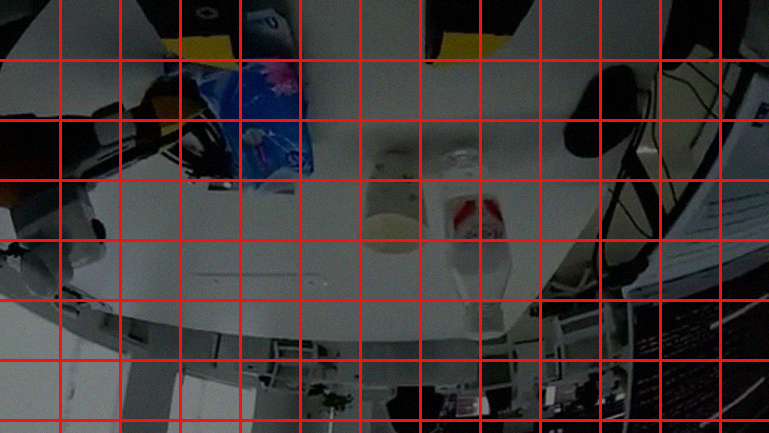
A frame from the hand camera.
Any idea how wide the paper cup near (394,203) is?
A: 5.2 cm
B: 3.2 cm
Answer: A: 5.2 cm
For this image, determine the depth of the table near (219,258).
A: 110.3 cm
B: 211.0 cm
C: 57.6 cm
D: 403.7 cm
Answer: C: 57.6 cm
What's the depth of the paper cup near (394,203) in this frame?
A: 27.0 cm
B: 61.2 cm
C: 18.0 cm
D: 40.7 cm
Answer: A: 27.0 cm
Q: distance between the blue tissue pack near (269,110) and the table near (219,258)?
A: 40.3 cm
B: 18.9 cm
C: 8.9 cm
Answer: A: 40.3 cm
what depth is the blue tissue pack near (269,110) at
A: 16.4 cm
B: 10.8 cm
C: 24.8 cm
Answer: C: 24.8 cm
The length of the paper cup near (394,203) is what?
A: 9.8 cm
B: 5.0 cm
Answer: A: 9.8 cm
